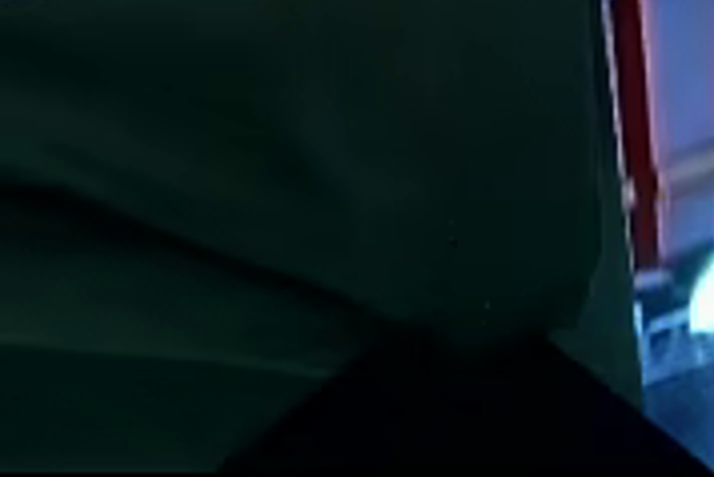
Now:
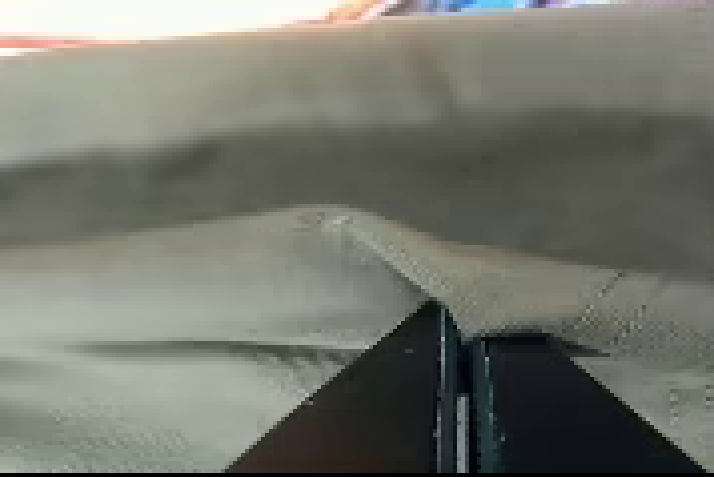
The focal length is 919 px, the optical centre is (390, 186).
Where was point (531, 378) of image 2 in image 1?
on the gripper
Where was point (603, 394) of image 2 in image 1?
on the gripper
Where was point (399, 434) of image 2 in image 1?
on the gripper
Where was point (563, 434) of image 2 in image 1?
on the gripper
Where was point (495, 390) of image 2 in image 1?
on the gripper
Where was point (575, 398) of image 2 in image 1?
on the gripper
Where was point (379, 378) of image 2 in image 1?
on the gripper
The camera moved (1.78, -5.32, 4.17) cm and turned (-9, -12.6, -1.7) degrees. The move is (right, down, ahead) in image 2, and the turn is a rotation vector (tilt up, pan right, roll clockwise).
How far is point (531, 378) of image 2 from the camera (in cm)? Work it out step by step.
Same point in image 1: it moves with the camera, so can't triangulate
Depth by eye ≈ 12.5 cm
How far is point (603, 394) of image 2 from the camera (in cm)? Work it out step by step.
Same point in image 1: it moves with the camera, so can't triangulate
Depth by eye ≈ 11.9 cm
